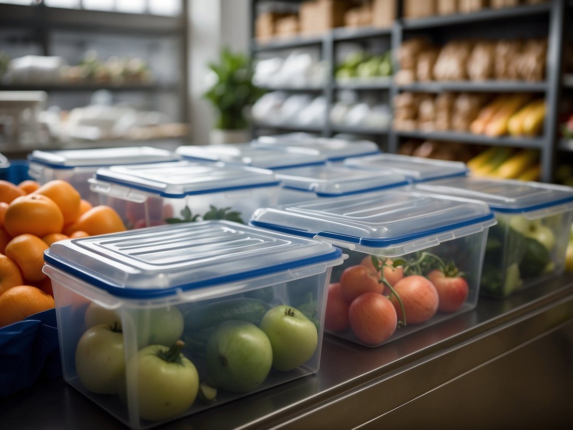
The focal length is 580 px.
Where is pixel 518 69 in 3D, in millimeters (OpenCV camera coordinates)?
(1376, -863, 3421)

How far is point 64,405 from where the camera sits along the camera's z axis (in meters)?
0.86

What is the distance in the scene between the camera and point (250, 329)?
33.0 inches

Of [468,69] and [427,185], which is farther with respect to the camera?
[468,69]

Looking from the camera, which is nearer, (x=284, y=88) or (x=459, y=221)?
(x=459, y=221)

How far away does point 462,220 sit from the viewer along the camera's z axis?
1.12m

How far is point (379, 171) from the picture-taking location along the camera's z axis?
5.16 feet

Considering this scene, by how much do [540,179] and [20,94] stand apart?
11.7ft

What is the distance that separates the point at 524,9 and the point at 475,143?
104 cm

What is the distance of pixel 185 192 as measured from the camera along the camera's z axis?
1.22 m

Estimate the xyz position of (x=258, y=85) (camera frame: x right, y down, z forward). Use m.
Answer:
(-0.26, -1.19, 5.29)

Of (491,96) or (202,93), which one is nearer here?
(491,96)

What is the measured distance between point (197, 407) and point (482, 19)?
3.53 m

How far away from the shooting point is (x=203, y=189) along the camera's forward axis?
49.2 inches

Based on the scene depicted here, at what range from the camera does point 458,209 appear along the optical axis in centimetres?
116

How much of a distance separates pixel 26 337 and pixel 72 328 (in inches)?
2.6

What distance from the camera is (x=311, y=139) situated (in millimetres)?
2247

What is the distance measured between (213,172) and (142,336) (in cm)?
70

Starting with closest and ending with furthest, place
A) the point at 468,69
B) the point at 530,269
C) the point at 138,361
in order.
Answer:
the point at 138,361 < the point at 530,269 < the point at 468,69

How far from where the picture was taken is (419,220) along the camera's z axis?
3.51ft

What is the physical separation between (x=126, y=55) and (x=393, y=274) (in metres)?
5.50

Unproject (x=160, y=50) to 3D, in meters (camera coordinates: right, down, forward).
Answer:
(-1.35, -1.76, 6.20)

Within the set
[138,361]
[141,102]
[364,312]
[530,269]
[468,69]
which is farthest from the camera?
[141,102]
